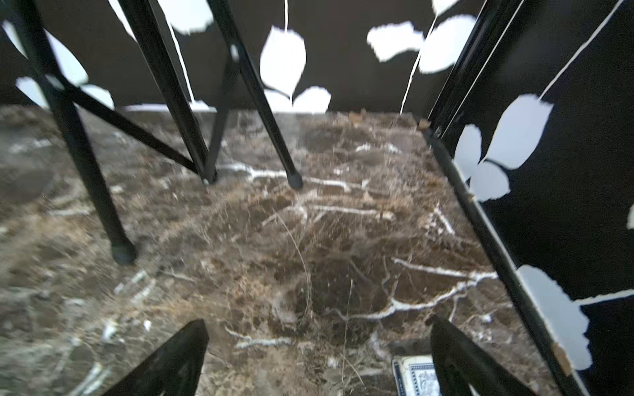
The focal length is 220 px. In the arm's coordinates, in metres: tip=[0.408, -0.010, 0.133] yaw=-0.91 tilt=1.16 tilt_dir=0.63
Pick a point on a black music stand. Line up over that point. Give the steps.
Black music stand: at (89, 171)
Spot straight below the gripper: (304, 366)
Offset right in the picture ≈ -0.175 m
Offset up in the picture ≈ 0.104 m
Picture right, in the arm's axes = (cos(yaw), sin(yaw)) = (cos(-0.91), sin(-0.91)) = (0.614, -0.790)
Picture up, in the arm's axes = (-sin(yaw), cos(yaw)) = (0.790, 0.614)
Move = offset right × picture right + offset up × picture up = -0.175 × (0.614, -0.790) + 0.104 × (0.790, 0.614) = (-0.025, 0.202) m
Target = tip + move = (0.408, -0.010) + (-0.025, 0.202) = (0.383, 0.192) m
Length of the move = √((-0.025)² + 0.202²) = 0.204 m
Lined up before moving (within 0.02 m)? 0.204 ≥ 0.02, so no
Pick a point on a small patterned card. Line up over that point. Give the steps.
Small patterned card: at (416, 375)
Spot straight below the gripper: (304, 366)
Offset right in the picture ≈ 0.092 m
Offset up in the picture ≈ -0.006 m
Picture right, in the arm's axes = (cos(yaw), sin(yaw)) = (cos(-0.91), sin(-0.91)) = (0.614, -0.790)
Picture up, in the arm's axes = (-sin(yaw), cos(yaw)) = (0.790, 0.614)
Move = offset right × picture right + offset up × picture up = 0.092 × (0.614, -0.790) + (-0.006) × (0.790, 0.614) = (0.052, -0.076) m
Target = tip + move = (0.408, -0.010) + (0.052, -0.076) = (0.460, -0.086) m
Length of the move = √(0.052² + (-0.076)²) = 0.092 m
Lined up before moving (within 0.02 m)? 0.092 ≥ 0.02, so no
